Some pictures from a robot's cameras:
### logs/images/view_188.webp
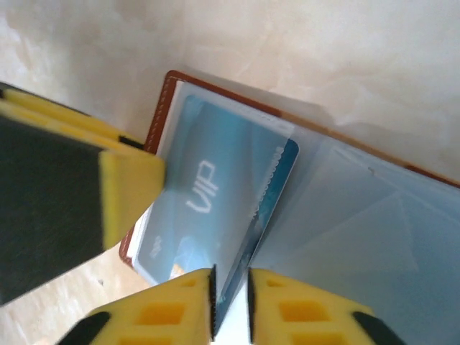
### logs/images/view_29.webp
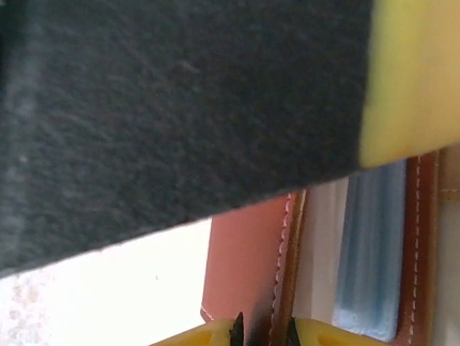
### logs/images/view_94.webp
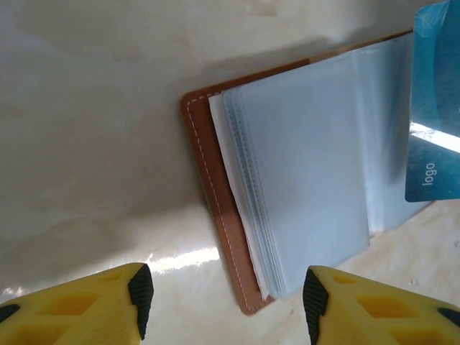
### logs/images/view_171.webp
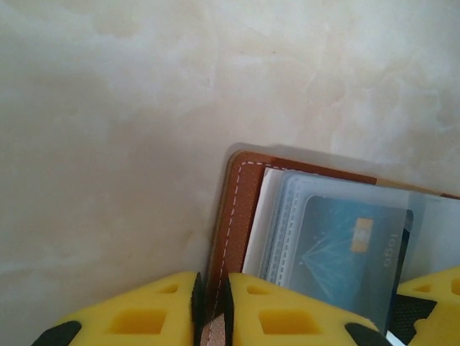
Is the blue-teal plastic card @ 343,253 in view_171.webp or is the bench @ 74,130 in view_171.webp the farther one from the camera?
The blue-teal plastic card.
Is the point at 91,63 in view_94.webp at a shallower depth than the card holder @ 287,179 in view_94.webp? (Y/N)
Y.
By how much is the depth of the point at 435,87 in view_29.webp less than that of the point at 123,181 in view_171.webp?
1.5 inches.
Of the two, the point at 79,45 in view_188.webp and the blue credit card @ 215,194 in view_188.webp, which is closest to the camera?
The blue credit card @ 215,194 in view_188.webp.
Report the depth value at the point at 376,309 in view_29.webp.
~4.0 inches.
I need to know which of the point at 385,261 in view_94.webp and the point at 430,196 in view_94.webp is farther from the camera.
The point at 385,261 in view_94.webp.
